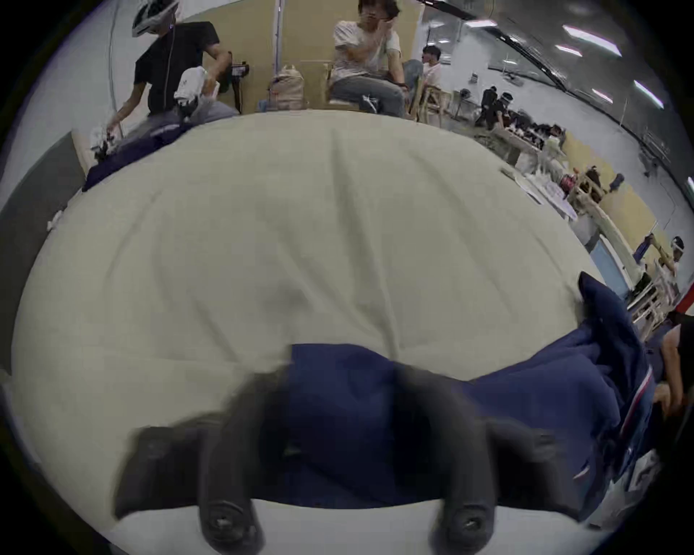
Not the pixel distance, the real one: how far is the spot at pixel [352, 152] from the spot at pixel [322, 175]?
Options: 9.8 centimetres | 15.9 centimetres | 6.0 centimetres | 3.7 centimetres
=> 9.8 centimetres
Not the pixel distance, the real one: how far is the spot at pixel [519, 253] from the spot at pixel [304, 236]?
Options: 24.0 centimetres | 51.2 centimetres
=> 24.0 centimetres
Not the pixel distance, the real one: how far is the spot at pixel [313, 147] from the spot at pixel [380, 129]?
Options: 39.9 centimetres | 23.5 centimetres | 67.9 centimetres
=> 23.5 centimetres
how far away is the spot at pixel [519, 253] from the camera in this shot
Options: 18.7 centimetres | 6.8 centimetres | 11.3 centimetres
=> 18.7 centimetres
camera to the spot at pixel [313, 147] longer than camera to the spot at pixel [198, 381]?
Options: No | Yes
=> Yes
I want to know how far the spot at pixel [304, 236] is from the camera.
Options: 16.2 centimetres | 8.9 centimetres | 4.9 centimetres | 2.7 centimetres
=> 16.2 centimetres
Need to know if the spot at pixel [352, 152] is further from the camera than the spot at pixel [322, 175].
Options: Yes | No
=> Yes
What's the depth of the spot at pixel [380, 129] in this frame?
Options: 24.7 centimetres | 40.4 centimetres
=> 40.4 centimetres
